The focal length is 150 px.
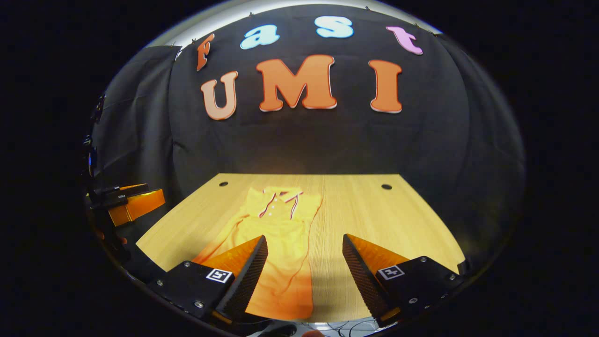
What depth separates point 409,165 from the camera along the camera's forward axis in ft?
2.209

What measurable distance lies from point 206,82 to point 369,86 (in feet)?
2.876

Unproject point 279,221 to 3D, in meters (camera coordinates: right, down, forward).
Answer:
(-0.064, 0.168, 0.438)

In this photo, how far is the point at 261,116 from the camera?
677 millimetres

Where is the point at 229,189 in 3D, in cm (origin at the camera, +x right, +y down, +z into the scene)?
(-34.4, 9.3, 66.9)

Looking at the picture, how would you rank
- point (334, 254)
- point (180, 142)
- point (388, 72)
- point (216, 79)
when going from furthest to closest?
1. point (180, 142)
2. point (216, 79)
3. point (388, 72)
4. point (334, 254)

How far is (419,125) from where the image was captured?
551 millimetres

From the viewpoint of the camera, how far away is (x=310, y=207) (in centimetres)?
50.0

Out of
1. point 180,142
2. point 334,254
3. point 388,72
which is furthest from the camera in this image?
point 180,142

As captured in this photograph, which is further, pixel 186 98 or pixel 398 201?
pixel 186 98

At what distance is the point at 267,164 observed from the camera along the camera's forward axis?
0.812m

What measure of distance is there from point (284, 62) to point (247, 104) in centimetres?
29.7

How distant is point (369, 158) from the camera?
70.5cm

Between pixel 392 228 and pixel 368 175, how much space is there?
440mm

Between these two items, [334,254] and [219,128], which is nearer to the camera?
[334,254]

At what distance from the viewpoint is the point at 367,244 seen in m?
0.109

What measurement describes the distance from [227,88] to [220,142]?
357 millimetres

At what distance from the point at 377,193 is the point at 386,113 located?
42.0cm

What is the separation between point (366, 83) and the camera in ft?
1.690

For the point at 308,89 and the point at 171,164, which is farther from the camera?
the point at 171,164

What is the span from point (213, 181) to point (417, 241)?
3.194 ft

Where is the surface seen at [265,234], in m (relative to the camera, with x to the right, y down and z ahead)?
(-0.095, 0.194, 0.377)

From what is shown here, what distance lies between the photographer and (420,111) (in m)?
0.512
